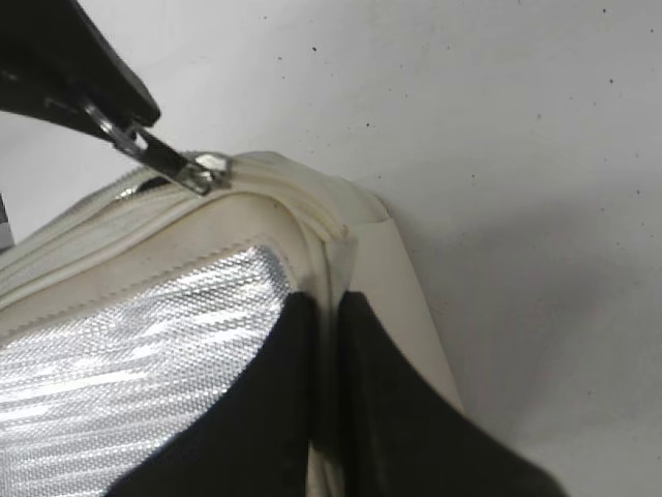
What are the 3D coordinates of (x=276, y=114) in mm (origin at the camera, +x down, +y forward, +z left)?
(-56, 249, 28)

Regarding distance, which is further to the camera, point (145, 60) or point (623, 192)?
point (145, 60)

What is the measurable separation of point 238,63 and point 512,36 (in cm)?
12.8

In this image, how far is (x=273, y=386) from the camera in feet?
0.264

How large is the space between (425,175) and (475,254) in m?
0.041

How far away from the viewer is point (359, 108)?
0.237 metres

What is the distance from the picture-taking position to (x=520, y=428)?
0.221m

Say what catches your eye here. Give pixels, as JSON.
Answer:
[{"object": "slider", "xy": [206, 167]}]

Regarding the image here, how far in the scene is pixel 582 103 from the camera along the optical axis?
8.25 inches

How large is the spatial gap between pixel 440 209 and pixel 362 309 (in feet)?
0.427

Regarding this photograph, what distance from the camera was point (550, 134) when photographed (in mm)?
214

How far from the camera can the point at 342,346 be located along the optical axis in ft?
0.323

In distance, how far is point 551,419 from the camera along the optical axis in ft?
0.714

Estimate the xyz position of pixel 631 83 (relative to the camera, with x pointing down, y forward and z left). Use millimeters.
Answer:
(-58, 204, -119)

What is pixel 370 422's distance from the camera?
70mm

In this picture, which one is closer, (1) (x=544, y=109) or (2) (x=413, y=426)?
(2) (x=413, y=426)

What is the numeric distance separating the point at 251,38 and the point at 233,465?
227 mm

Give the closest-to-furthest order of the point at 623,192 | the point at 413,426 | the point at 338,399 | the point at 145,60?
the point at 413,426, the point at 338,399, the point at 623,192, the point at 145,60
